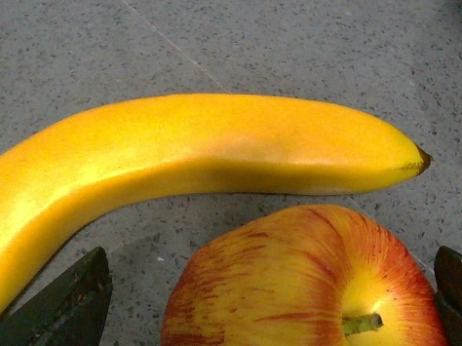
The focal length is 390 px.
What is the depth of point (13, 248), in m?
0.131
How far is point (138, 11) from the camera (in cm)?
22.3
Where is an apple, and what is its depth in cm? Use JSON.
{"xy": [306, 313], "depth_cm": 7.8}
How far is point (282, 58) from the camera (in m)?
0.203
